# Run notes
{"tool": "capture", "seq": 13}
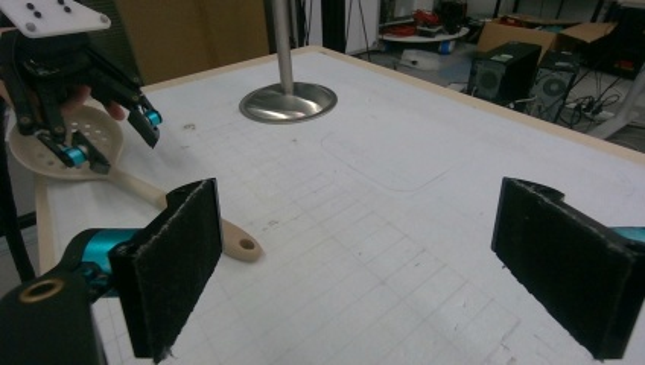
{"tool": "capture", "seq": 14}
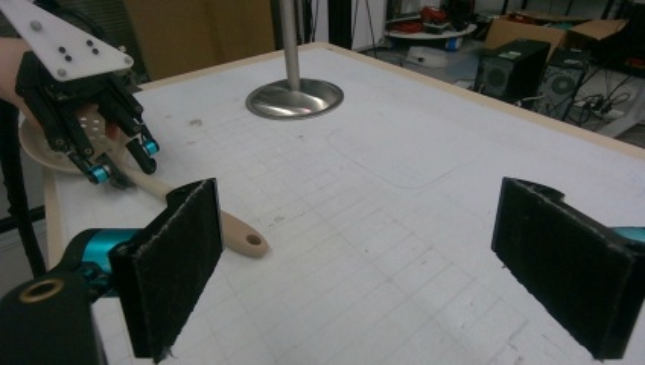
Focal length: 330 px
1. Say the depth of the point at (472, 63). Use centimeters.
259.8 centimeters
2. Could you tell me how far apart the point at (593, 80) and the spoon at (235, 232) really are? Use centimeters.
260.0 centimeters
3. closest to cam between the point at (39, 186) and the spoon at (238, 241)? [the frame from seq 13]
the spoon at (238, 241)
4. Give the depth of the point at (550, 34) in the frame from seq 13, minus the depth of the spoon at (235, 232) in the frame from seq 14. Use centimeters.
179.6 centimeters
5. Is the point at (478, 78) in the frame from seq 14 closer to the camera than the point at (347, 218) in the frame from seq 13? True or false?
false
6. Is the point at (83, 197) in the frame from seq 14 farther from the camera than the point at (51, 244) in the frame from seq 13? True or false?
true
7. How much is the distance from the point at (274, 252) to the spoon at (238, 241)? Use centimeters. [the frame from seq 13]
3.0 centimeters
